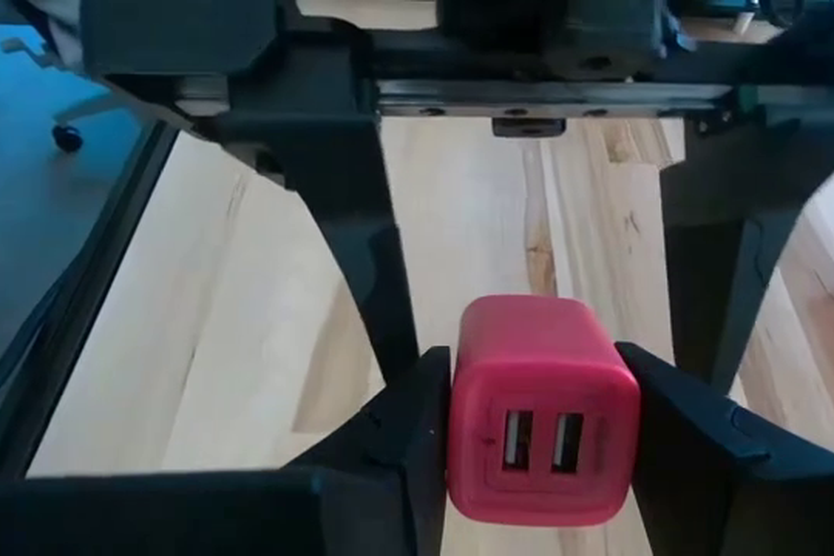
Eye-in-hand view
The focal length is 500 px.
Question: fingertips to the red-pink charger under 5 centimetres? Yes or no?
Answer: yes

